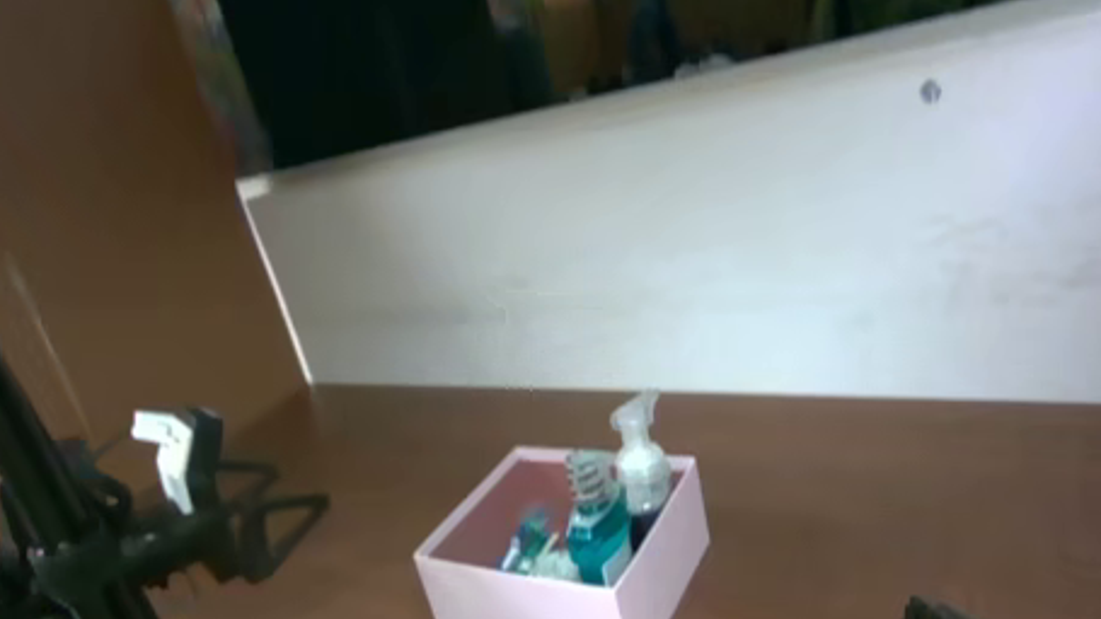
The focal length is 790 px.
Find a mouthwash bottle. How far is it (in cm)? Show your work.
Pixel: (598, 521)
Endpoints: (598, 453), (598, 583)
Span in pixels = 583 − 453 = 130 px
True span ≈ 10.1 cm
Depth = focal length × true span ÷ span in pixels = 790 × 10.1 ÷ 130 = 61.4 cm
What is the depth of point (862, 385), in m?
0.915
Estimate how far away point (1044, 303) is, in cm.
77.6
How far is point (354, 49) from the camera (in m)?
1.260
